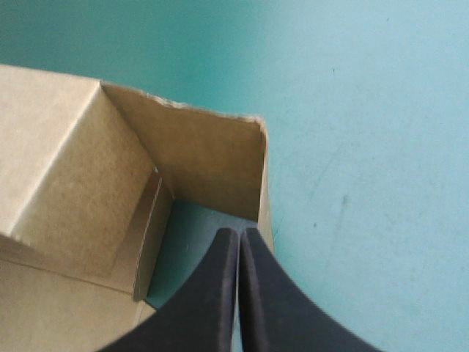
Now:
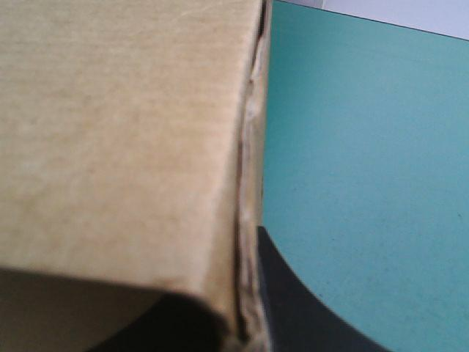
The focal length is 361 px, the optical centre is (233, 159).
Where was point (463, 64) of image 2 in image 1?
out of view
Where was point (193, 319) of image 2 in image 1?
on the gripper
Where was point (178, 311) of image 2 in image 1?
on the gripper
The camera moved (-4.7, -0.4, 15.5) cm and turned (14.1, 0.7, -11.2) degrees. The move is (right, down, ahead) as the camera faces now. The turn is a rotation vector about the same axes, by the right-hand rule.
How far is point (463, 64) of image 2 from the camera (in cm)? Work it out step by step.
Match in image 1: out of view, so can't triangulate
Depth by eye ≈ 33.5 cm
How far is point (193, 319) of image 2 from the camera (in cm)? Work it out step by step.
Match in image 1: it moves with the camera, so can't triangulate
Depth by eye ≈ 7.0 cm
